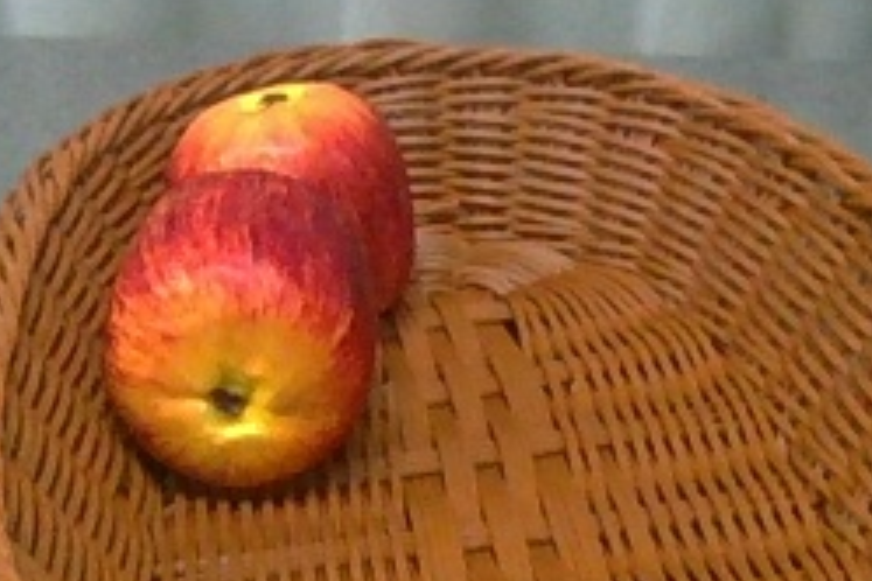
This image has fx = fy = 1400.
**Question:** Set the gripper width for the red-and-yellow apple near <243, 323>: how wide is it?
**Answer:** 2.4 in

